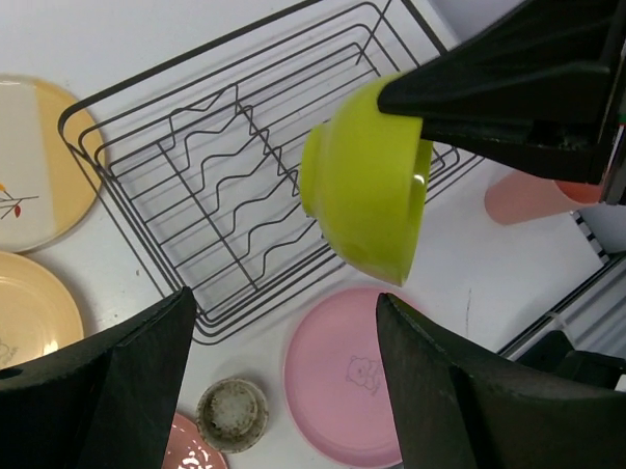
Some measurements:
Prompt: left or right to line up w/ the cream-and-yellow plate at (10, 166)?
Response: Left!

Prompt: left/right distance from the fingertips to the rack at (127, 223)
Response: 19.4 centimeters left.

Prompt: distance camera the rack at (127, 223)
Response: About 45.9 centimeters from the camera.

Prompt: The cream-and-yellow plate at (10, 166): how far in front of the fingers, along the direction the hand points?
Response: 26.6 centimeters forward.

